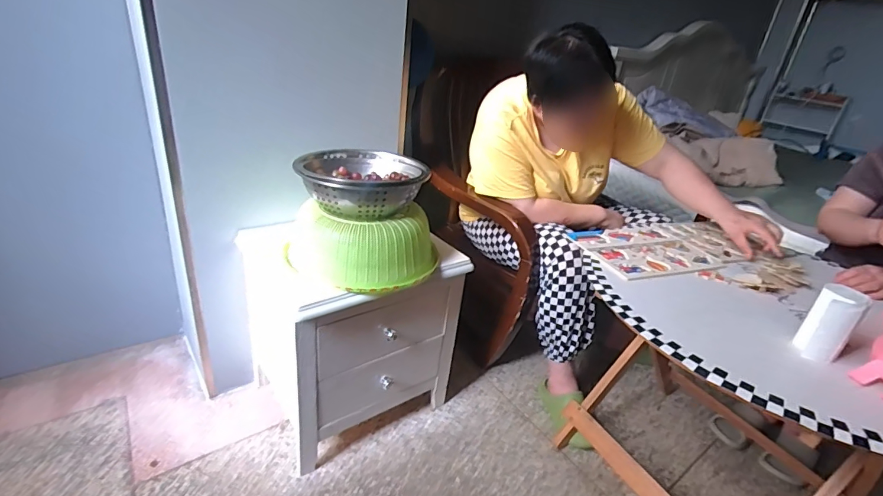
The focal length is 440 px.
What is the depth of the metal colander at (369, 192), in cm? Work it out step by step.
Endpoints: (294, 170), (430, 170)
Physical size ≈ 29.9 cm
Apparent size = 430 - 294 = 136 px
Depth = focal length * physical size / apparent size = 440 * 29.9 / 136 = 96.7 cm
